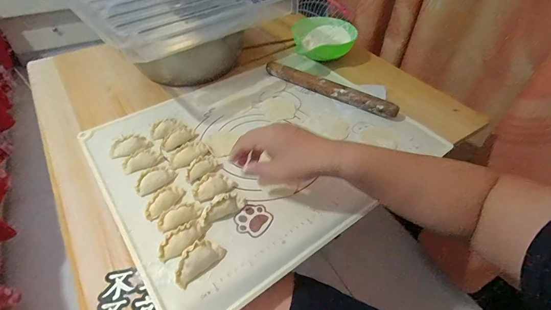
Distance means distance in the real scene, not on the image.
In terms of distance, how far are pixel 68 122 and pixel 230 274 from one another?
1.381 feet

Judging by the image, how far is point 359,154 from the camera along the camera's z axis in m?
0.362

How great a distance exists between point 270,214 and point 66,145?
1.191 feet

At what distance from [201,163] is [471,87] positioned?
78.8 centimetres

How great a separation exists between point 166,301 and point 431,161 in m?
0.346

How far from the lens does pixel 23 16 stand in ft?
4.858

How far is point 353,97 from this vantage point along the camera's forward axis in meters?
0.581

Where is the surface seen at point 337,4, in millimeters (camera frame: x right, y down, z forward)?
(196, -479, 990)

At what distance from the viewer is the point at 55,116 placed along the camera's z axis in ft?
1.875

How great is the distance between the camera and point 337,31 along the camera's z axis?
2.414 feet

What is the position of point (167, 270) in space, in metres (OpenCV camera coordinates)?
(-0.127, 0.136, 0.365)

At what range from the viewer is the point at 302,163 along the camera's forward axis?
0.368 metres

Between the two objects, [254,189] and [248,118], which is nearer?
[254,189]

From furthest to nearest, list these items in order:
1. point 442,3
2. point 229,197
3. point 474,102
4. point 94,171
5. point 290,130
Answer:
point 474,102, point 442,3, point 94,171, point 229,197, point 290,130

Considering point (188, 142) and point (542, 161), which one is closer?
point (188, 142)

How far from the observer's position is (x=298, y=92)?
628mm

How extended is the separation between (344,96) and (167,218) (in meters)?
0.381

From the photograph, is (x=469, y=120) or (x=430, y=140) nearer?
(x=430, y=140)

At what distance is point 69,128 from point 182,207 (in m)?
0.299

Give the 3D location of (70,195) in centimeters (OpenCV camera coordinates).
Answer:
(-28.9, 5.7, 43.8)

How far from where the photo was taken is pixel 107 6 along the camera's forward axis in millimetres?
635

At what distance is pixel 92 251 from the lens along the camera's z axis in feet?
1.268

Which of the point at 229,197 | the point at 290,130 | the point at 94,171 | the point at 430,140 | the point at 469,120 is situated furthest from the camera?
the point at 469,120
